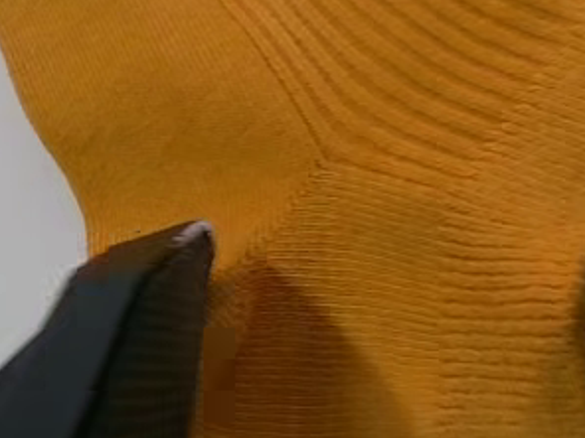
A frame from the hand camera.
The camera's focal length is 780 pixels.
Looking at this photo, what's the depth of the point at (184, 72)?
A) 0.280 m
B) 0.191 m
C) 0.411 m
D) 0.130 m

D) 0.130 m

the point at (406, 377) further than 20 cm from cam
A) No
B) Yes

A) No

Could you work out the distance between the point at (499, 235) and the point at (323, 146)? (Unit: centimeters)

3.0 cm

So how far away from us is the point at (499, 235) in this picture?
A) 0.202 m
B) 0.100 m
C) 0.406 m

B) 0.100 m

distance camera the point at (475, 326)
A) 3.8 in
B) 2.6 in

A) 3.8 in

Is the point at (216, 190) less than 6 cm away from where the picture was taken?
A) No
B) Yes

A) No

